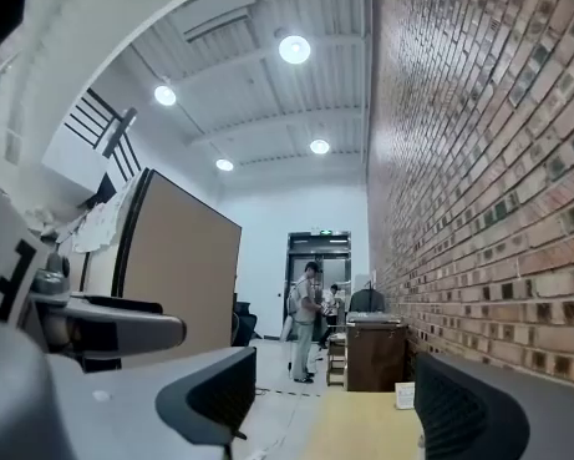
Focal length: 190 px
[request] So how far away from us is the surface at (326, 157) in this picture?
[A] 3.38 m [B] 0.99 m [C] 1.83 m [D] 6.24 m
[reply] [D]
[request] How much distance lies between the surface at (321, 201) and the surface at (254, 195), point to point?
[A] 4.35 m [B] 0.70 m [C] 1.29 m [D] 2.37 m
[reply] [D]
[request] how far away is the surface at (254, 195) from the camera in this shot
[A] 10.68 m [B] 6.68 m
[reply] [B]
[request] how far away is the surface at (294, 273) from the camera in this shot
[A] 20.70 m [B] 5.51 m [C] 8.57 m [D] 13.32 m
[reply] [B]
